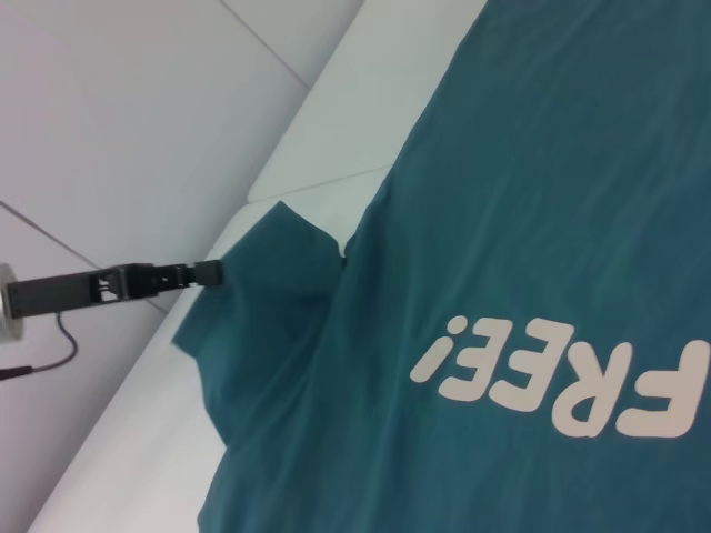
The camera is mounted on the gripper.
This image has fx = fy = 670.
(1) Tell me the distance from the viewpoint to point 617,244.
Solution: 36.8 centimeters
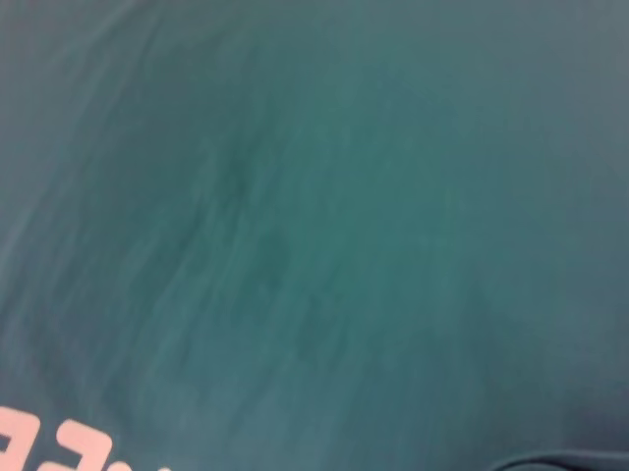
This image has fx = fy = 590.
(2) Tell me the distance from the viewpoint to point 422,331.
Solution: 28.0 centimeters
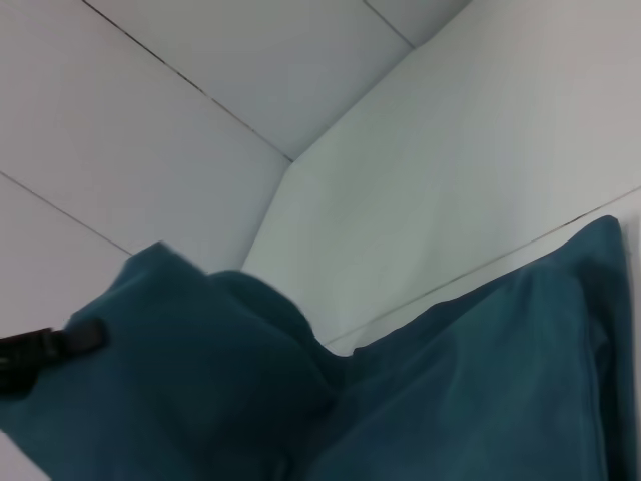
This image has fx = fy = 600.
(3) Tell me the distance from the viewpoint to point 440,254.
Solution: 55.4 centimeters
